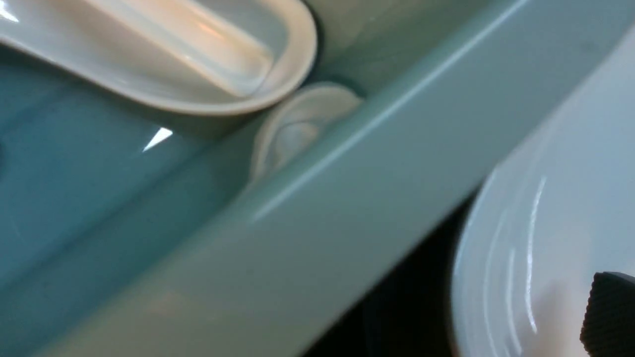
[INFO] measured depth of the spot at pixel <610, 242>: 140 millimeters
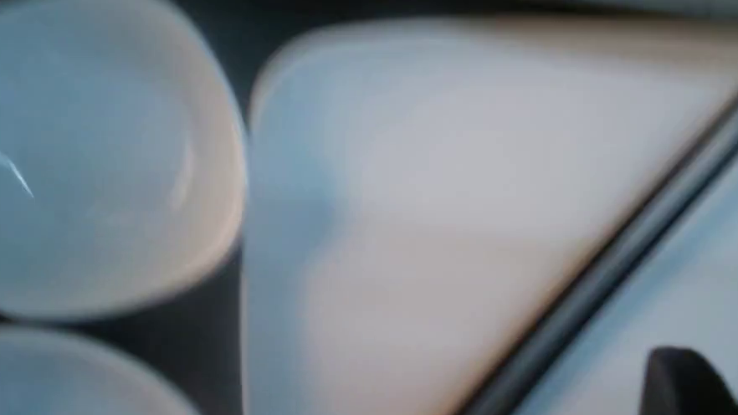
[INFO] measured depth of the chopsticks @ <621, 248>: 285 millimeters
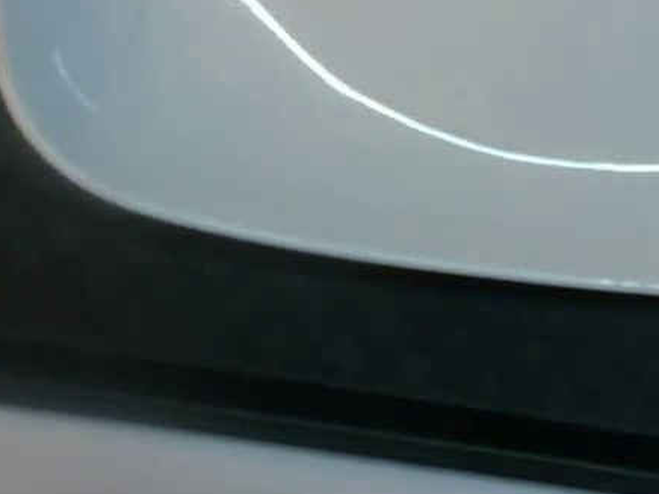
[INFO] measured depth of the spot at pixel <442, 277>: 277 millimeters
